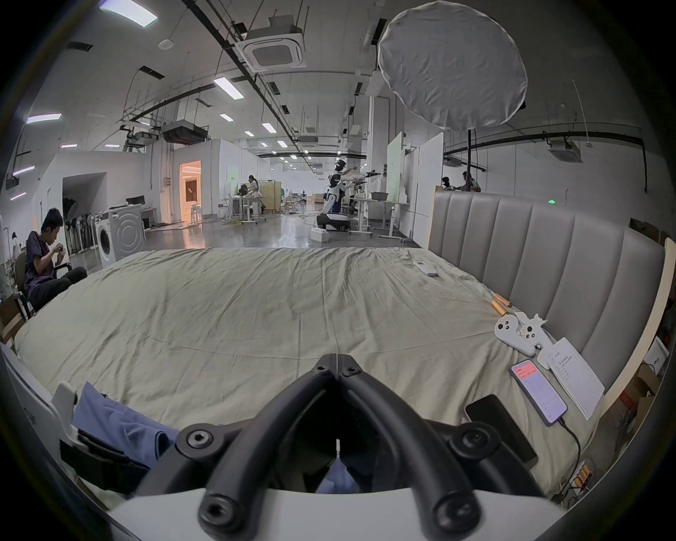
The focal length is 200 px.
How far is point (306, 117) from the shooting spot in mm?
6245

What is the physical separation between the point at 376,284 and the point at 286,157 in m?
7.495

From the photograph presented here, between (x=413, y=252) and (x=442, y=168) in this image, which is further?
(x=442, y=168)

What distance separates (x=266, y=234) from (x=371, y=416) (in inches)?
169.39

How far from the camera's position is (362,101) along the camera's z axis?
510.8cm

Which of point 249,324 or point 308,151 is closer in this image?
point 249,324

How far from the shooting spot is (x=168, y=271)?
0.656m

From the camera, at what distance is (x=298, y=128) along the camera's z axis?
21.103 feet

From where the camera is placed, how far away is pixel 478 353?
335mm

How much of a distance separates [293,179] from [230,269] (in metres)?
6.982

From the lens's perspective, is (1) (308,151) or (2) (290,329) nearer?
(2) (290,329)

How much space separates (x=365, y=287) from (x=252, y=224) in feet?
17.390

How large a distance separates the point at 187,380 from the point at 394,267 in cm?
77.2

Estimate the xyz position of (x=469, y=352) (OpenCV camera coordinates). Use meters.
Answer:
(0.276, 0.171, 0.342)

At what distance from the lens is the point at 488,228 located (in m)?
0.609

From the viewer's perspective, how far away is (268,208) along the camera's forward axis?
6.670m

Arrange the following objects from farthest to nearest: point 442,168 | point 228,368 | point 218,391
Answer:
point 442,168 > point 228,368 > point 218,391

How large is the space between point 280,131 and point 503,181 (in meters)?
8.741

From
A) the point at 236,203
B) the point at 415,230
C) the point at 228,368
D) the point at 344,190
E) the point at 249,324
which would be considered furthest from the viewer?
the point at 236,203

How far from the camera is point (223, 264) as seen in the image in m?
0.761

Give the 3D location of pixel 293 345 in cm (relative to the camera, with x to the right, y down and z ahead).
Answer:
(-8.9, 14.6, 36.9)

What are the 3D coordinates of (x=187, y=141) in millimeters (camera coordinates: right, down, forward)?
(-5319, -4540, 4702)

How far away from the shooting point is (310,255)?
0.916m
